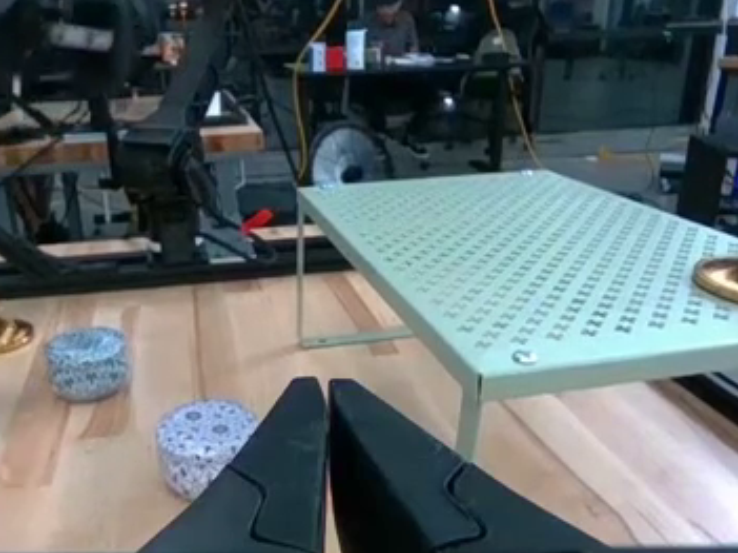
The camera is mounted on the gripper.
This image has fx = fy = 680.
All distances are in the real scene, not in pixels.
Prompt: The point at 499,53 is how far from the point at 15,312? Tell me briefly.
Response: Around 444 cm, point to point.

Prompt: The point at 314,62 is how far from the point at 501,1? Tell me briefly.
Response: Around 147 cm, point to point.

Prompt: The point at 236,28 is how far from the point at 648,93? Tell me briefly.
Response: Around 471 cm, point to point.

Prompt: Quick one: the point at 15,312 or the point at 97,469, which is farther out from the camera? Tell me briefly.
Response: That would be the point at 15,312.

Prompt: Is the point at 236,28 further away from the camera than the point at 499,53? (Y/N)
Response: N.

